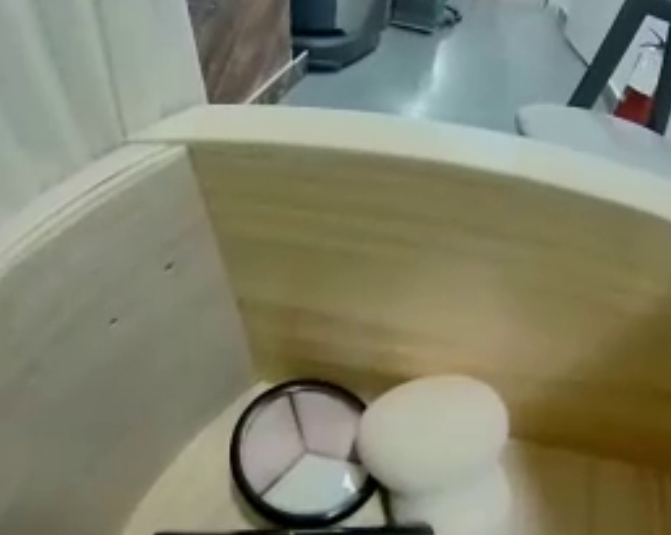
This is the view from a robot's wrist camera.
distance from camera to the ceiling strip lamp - can't see any ceiling strip lamp
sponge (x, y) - (434, 431)
